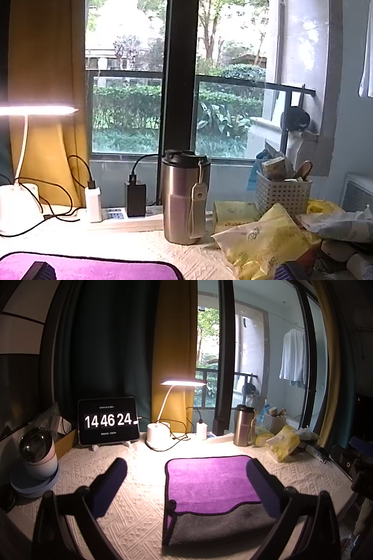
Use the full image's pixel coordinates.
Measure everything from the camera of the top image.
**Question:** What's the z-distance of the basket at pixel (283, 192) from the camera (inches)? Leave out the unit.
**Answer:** 22.7

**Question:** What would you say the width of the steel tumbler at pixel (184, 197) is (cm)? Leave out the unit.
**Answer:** 8.5

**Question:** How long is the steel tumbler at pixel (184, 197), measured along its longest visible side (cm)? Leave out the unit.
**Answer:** 17.7

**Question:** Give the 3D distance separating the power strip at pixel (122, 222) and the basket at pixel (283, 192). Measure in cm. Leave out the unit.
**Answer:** 32.5

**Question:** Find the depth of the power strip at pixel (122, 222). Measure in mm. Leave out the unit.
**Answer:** 596

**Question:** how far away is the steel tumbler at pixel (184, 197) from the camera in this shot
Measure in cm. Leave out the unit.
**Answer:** 53.3

